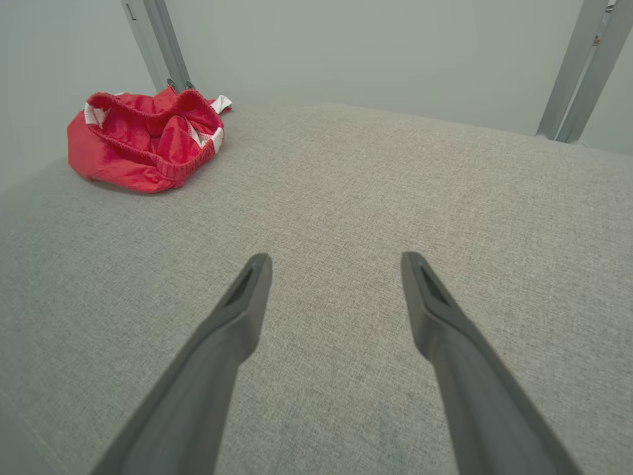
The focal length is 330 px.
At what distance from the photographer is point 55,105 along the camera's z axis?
2.300 ft

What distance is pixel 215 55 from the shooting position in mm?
905

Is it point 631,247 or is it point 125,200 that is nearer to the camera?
point 631,247

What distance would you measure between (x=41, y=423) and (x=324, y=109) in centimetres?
43.6

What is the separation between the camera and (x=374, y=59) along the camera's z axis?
69.1 cm

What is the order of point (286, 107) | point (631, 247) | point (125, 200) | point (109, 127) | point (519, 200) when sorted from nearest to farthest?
1. point (631, 247)
2. point (519, 200)
3. point (125, 200)
4. point (109, 127)
5. point (286, 107)

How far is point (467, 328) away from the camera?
0.252ft

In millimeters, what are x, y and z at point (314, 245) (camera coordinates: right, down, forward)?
(-2, 6, 256)

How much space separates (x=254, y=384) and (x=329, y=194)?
17.1cm

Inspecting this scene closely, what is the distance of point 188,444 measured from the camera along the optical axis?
5.6 cm

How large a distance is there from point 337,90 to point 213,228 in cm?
62.2

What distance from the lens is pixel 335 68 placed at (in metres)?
0.747

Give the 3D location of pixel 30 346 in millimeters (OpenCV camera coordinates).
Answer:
(-215, 82, 241)

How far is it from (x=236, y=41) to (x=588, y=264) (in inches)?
35.80

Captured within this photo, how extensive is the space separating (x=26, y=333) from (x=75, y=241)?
3.45 inches

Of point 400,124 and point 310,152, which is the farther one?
point 400,124

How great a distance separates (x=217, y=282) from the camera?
9.61 inches

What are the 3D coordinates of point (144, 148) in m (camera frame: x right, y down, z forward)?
(-0.193, -0.100, 0.367)

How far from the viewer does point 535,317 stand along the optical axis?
0.638 ft

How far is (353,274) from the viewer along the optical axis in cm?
23.3

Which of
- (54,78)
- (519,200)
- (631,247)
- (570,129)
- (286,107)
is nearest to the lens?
(631,247)

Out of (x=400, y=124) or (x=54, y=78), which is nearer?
(x=400, y=124)

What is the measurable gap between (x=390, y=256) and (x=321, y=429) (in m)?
0.122
